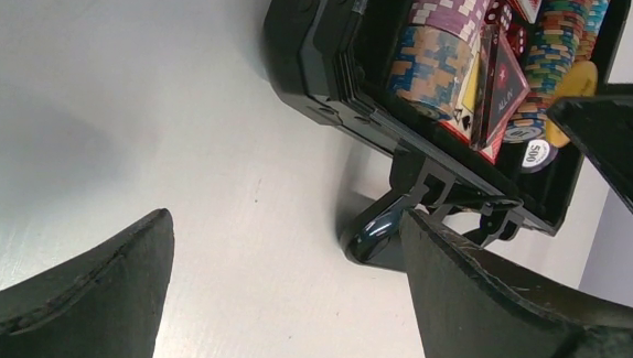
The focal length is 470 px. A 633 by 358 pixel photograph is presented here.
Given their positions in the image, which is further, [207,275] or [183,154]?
[207,275]

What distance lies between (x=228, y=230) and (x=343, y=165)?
0.07 m

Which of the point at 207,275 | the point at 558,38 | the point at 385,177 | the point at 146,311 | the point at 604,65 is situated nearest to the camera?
the point at 146,311

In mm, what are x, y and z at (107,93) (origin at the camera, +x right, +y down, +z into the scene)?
(-66, -27, 146)

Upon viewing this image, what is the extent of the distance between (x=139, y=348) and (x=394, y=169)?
0.457 ft

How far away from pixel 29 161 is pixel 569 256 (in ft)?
2.25

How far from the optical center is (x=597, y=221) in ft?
2.42

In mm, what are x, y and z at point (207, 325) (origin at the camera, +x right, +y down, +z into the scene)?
(-46, 62, 201)

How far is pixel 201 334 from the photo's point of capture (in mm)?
199

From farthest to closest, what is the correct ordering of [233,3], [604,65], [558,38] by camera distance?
1. [604,65]
2. [558,38]
3. [233,3]

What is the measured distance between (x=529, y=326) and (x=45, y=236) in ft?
0.44

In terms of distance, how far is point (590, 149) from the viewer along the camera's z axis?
0.23 meters

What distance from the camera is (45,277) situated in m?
0.09

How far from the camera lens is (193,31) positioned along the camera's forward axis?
0.535 ft

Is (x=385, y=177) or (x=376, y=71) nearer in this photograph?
(x=376, y=71)

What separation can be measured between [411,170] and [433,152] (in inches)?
0.53

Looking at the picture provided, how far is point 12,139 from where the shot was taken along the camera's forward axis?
12.9cm

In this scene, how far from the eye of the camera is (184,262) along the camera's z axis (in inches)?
7.25

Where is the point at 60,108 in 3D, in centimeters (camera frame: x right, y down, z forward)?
(-7.7, -2.1, 13.6)

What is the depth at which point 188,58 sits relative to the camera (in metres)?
0.16

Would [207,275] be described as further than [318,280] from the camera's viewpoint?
No

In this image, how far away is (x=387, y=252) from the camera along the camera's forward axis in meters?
0.26

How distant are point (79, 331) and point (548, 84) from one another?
328mm
